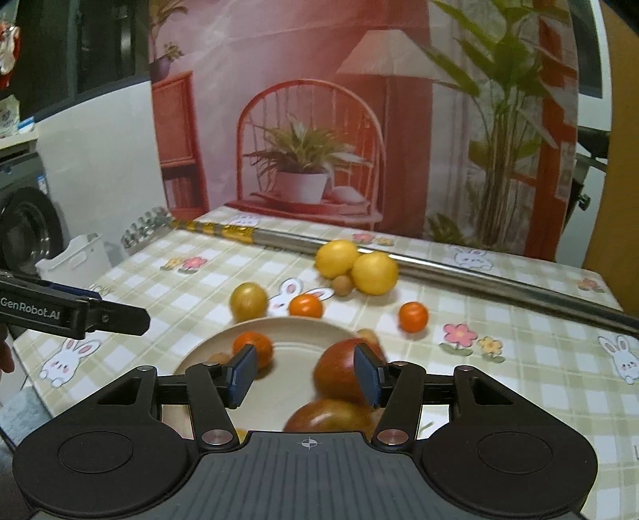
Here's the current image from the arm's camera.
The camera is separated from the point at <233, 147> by 775 millimetres.
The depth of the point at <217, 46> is 619 millimetres.
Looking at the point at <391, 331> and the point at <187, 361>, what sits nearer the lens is the point at <187, 361>.
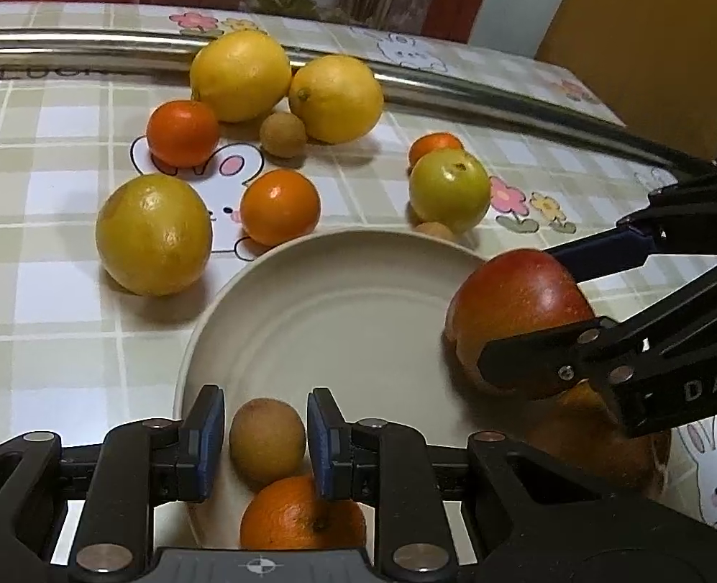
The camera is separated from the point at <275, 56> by 289 millimetres.
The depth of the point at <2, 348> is 168 millimetres.
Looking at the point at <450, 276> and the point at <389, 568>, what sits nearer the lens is the point at <389, 568>.
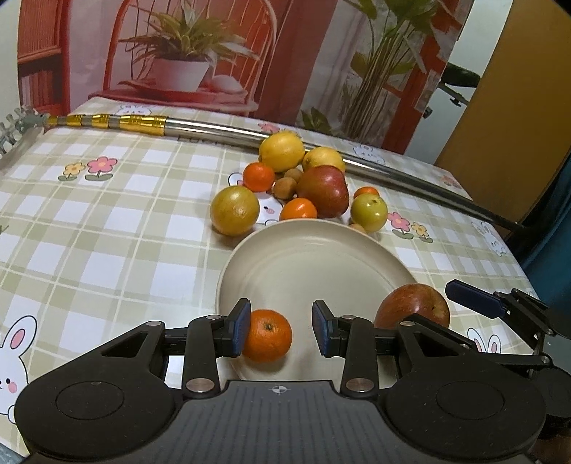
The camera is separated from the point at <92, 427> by 35 millimetres.
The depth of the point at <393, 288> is 259 millimetres.
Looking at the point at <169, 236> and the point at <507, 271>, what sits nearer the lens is the point at <169, 236>.
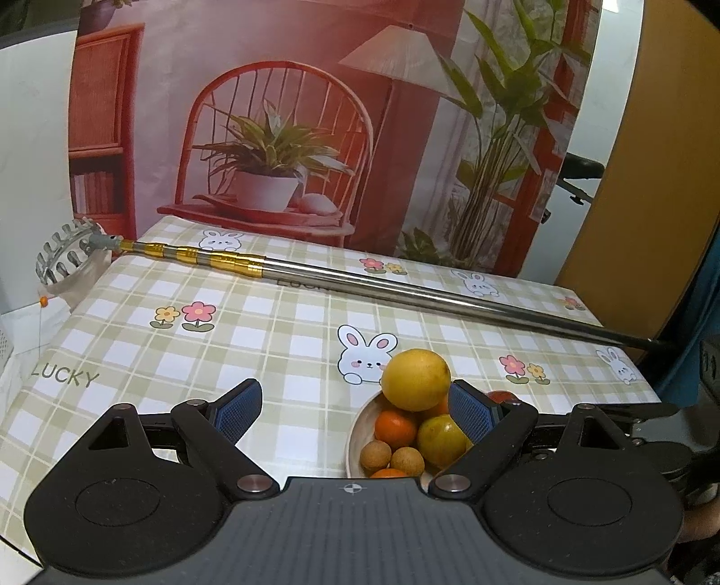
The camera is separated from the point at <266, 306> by 413 millimetres.
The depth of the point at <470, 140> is 669 millimetres.
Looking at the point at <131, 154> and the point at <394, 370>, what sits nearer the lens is the point at <394, 370>.
